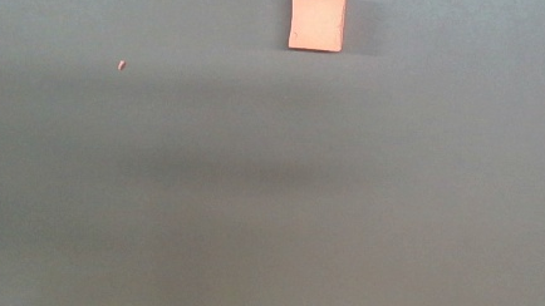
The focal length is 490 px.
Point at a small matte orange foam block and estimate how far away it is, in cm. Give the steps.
Pixel: (319, 11)
Edge pixels: (292, 18), (343, 23)
Size in pixels = √((343 − 292)² + (23 − 18)²) = 51 px
Actual size ≈ 5.8 cm
Depth = focal length × actual size / size in pixels = 490 × 5.8 / 51 = 55.7 cm
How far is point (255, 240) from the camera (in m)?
0.694
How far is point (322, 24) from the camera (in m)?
0.548
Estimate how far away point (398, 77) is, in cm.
61.9
